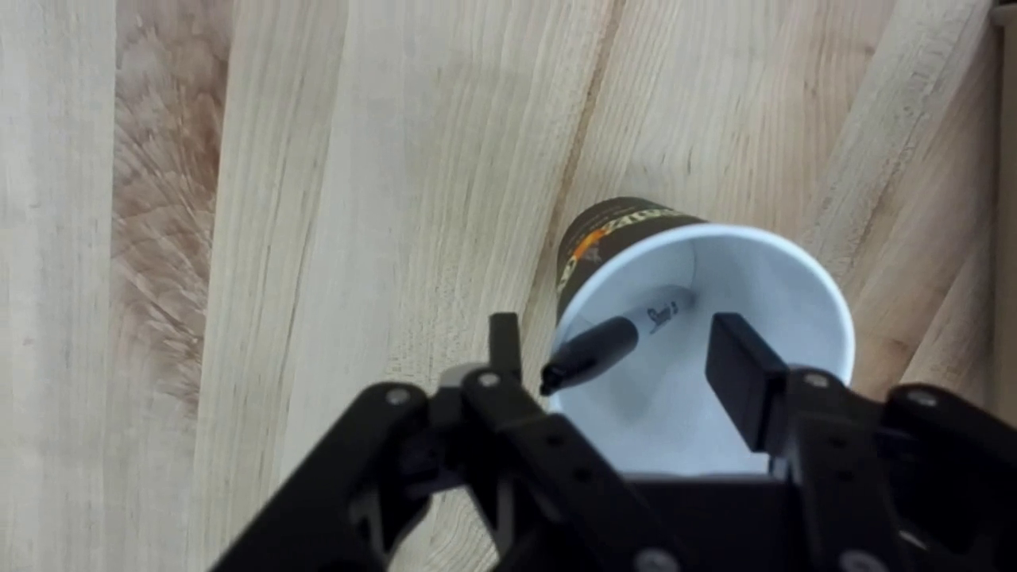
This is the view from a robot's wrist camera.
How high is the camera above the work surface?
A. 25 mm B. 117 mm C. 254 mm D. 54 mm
C
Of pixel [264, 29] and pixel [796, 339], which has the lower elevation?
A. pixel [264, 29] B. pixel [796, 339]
A
